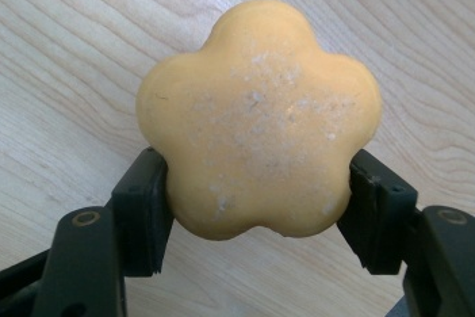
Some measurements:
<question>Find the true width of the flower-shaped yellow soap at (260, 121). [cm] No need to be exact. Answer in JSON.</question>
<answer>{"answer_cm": 6}</answer>
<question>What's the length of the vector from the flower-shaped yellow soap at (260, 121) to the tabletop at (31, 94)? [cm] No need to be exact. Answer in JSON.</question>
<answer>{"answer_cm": 13}</answer>
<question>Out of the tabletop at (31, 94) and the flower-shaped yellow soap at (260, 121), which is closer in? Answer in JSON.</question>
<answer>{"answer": "flower-shaped yellow soap"}</answer>
